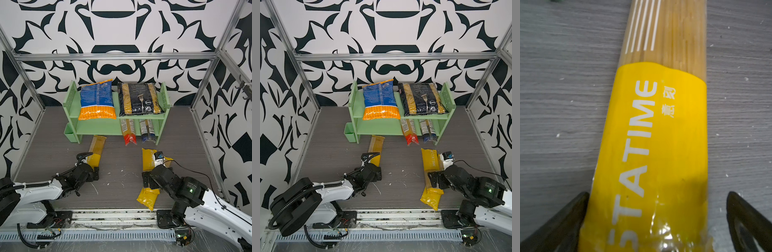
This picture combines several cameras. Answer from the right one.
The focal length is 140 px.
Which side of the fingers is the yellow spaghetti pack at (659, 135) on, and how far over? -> right 0.3cm
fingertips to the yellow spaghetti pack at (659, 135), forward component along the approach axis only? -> 1.3cm
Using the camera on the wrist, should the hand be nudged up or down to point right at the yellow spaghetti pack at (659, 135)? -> up
